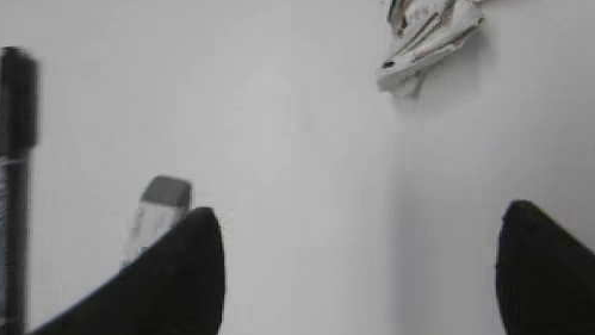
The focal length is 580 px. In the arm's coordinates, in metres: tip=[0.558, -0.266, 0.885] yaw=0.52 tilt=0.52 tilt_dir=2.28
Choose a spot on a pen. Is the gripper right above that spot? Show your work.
Pen: at (10, 187)
Spot straight below the gripper: (386, 218)
Offset right in the image ≈ -0.144 m
Offset up in the image ≈ 0.012 m
Image right, in the arm's axes = (cos(yaw), sin(yaw)) = (cos(0.52), sin(0.52)) = (0.868, 0.497)
Image up, in the arm's axes = (-sin(yaw), cos(yaw)) = (-0.497, 0.868)
Move = offset right × image right + offset up × image up = -0.144 × (0.868, 0.497) + 0.012 × (-0.497, 0.868) = (-0.131, -0.061) m
Goal = tip + move = (0.558, -0.266) + (-0.131, -0.061) = (0.427, -0.327) m
Distance to move = √((-0.131)² + (-0.061)²) = 0.145 m
Lined up (within 0.02 m)? 0.145 ≥ 0.02, so no
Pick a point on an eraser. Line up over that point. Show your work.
Eraser: at (156, 211)
Spot straight below the gripper: (386, 218)
Offset right in the image ≈ -0.086 m
Offset up in the image ≈ 0.002 m
Image right, in the arm's axes = (cos(yaw), sin(yaw)) = (cos(0.52), sin(0.52)) = (0.868, 0.497)
Image up, in the arm's axes = (-sin(yaw), cos(yaw)) = (-0.497, 0.868)
Move = offset right × image right + offset up × image up = -0.086 × (0.868, 0.497) + 0.002 × (-0.497, 0.868) = (-0.076, -0.041) m
Goal = tip + move = (0.558, -0.266) + (-0.076, -0.041) = (0.482, -0.307) m
Distance to move = √((-0.076)² + (-0.041)²) = 0.086 m
Already lined up (within 0.02 m)? 0.086 ≥ 0.02, so no
